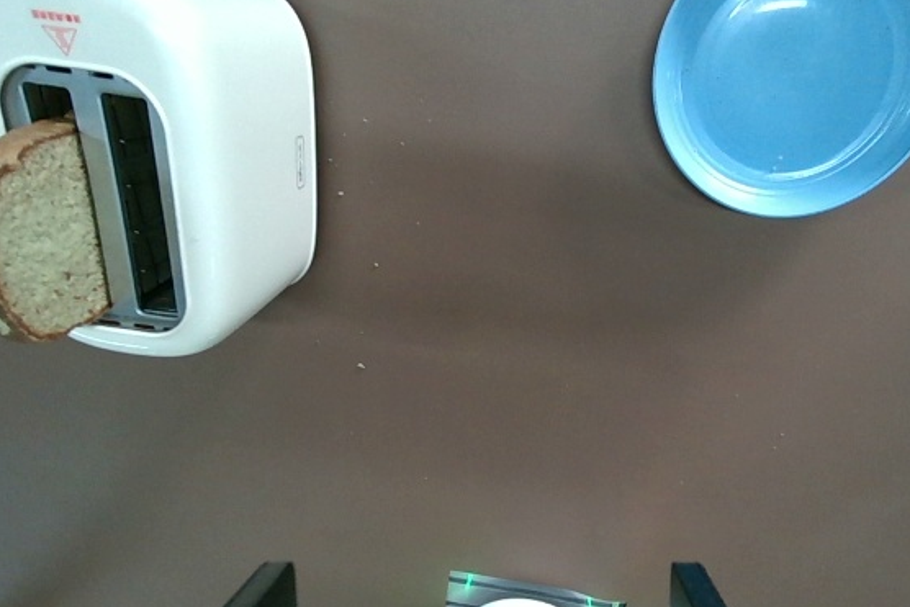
For alignment with the toaster at pixel (x=177, y=62), the direction of travel is left.
The camera depth at the blue plate at pixel (x=806, y=58) is 0.439 metres.
Lining the jaws up with the top bread slice at pixel (x=53, y=288) requires a translation of 0.248 metres left and 0.072 metres up.
To line up with the blue plate at pixel (x=806, y=58), the gripper must shift right.
The z-distance from the camera to the toaster at pixel (x=177, y=62) is 0.323 metres.
